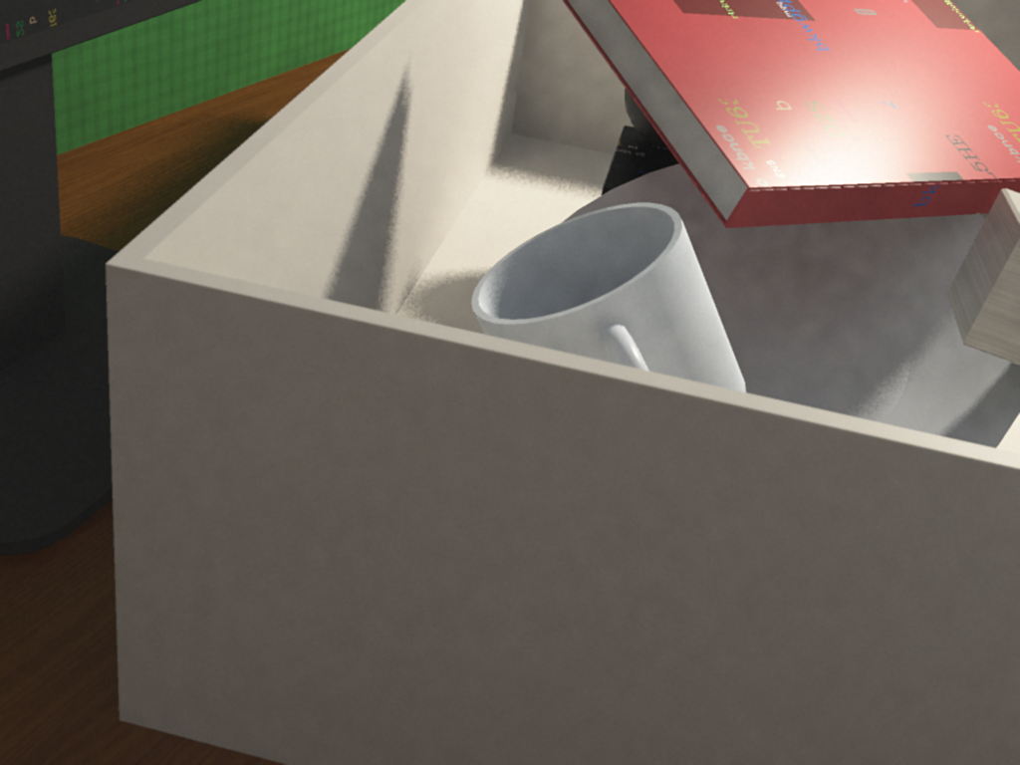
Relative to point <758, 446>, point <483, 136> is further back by 49 cm.
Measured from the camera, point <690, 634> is 37 cm away.
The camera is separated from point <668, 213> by 51 cm.
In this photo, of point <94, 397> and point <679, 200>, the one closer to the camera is point <94, 397>.
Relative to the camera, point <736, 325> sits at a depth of 64 cm.
